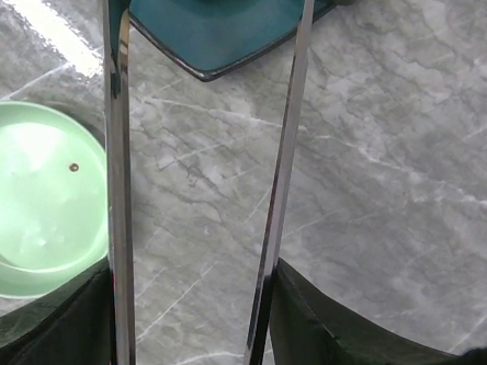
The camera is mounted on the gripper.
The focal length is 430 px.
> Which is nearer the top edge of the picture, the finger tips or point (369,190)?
point (369,190)
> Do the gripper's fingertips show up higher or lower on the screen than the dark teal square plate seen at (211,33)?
lower
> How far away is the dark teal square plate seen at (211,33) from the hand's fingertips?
12.3 cm
